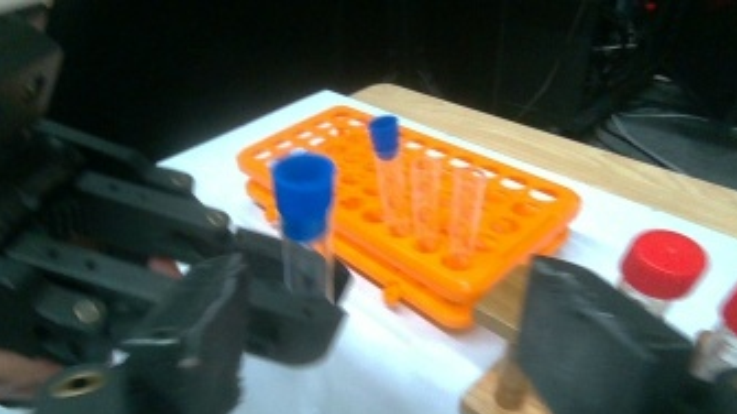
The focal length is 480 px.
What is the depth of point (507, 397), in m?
0.232
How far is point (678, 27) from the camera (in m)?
1.670
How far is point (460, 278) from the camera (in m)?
0.261
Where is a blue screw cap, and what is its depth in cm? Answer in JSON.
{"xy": [306, 170], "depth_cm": 11.9}
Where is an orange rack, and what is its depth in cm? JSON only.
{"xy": [438, 285], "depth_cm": 26.9}
